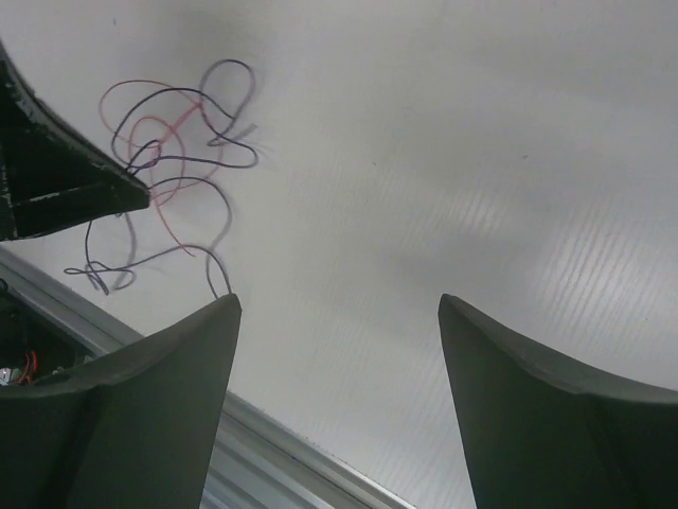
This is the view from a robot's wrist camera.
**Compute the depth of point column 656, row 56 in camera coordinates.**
Approx. 22.8 cm.

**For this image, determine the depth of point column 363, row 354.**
Approx. 31.1 cm.

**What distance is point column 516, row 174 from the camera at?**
Approx. 26.0 cm.

